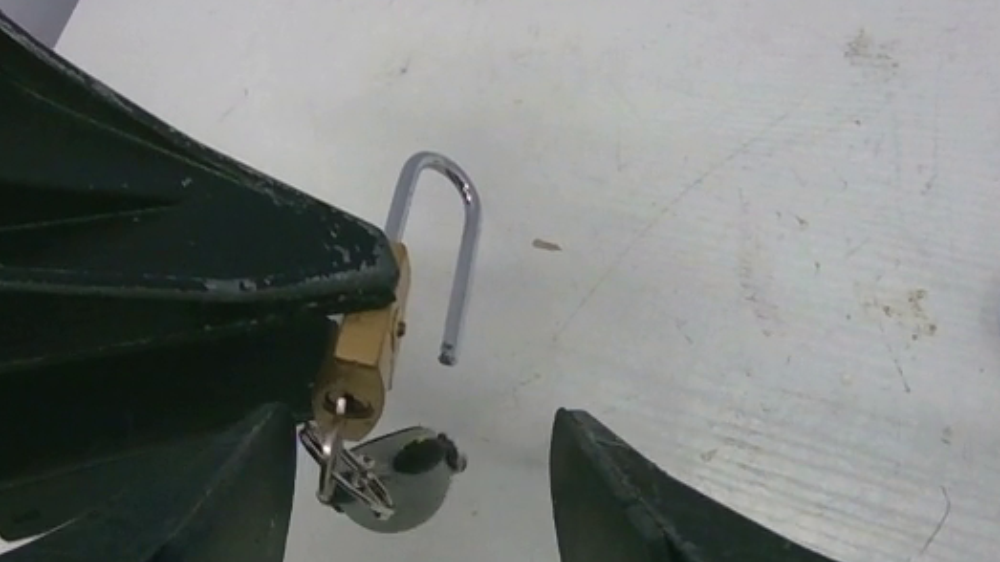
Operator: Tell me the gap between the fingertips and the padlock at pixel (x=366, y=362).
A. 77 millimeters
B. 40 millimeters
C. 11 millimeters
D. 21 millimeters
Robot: D. 21 millimeters
